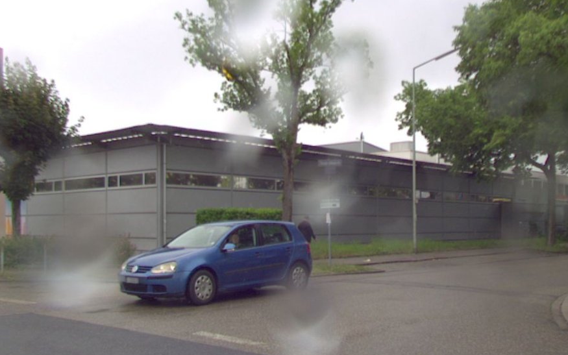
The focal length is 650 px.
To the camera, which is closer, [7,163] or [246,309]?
[246,309]

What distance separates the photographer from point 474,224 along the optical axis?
1809 inches

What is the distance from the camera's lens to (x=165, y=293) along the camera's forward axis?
1090cm

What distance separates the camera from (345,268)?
19791 mm

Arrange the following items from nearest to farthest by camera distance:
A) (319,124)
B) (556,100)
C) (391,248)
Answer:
(556,100)
(319,124)
(391,248)

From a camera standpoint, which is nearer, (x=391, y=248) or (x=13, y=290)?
(x=13, y=290)

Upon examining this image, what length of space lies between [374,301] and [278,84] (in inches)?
421

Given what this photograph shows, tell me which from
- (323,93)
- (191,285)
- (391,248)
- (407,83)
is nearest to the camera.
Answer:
(191,285)

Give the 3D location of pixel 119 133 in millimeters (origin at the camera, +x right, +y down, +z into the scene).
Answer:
(-6557, -1684, 26160)

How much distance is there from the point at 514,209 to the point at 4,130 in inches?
1481

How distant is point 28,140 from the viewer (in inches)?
858

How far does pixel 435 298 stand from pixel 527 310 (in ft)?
6.09

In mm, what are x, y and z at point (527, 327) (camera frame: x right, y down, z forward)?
(3389, 2023, 8808)

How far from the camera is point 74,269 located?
19.6m

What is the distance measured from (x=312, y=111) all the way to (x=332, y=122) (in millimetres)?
2880

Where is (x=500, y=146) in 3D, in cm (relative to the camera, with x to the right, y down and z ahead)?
(990, -138, 2951)

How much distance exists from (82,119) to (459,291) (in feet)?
49.8

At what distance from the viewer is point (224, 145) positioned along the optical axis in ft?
94.0

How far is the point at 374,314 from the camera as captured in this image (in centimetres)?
999

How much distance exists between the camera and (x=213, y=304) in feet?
36.7

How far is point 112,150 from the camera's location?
28452mm

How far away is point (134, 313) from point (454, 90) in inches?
974

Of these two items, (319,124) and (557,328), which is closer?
(557,328)
